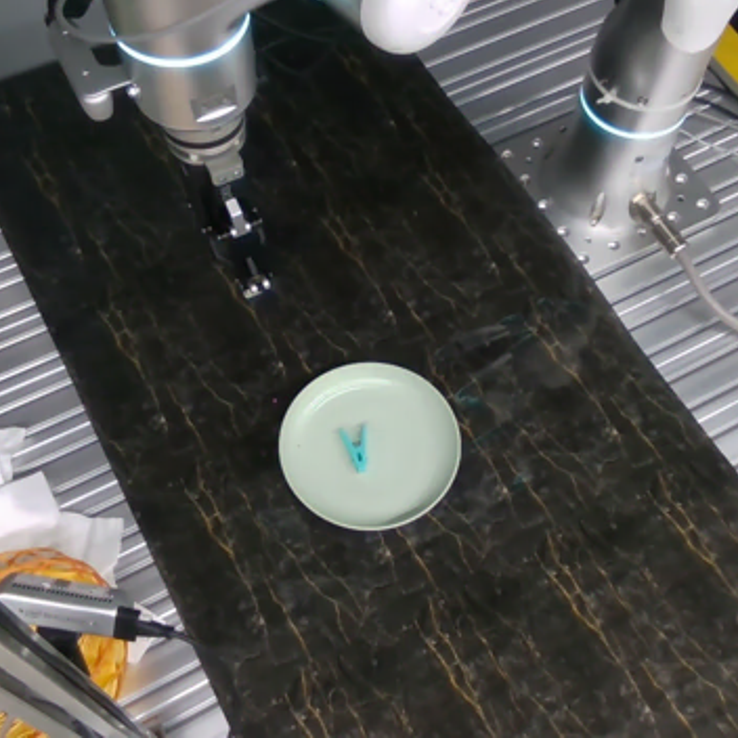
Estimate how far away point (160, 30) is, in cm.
65.2
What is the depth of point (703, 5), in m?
0.901
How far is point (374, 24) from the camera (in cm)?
63.0
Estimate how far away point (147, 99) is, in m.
0.724
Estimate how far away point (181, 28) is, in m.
0.652
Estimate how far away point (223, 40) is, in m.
0.680
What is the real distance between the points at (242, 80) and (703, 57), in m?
0.516
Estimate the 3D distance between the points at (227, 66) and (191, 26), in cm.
5.4
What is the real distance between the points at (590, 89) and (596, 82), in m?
0.020
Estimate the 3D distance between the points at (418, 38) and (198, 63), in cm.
16.0
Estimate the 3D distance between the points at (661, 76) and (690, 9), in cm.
10.1
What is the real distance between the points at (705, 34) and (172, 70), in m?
0.548
